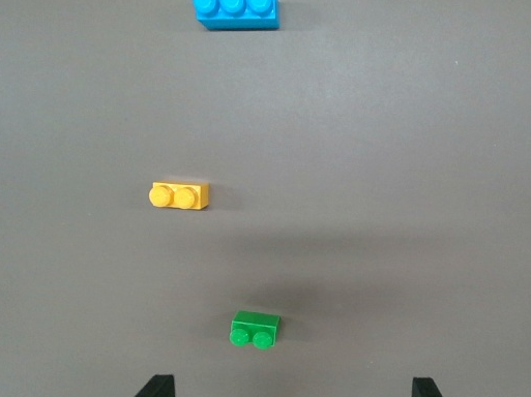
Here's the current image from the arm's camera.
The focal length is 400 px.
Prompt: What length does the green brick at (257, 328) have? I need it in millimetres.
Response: 63 millimetres.

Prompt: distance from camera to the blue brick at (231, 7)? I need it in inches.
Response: 17.8 inches.

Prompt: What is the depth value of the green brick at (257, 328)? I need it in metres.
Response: 0.545 metres.

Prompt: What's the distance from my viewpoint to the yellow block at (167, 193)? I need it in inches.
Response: 19.9 inches.

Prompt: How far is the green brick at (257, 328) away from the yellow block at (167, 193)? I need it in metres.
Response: 0.212 metres.

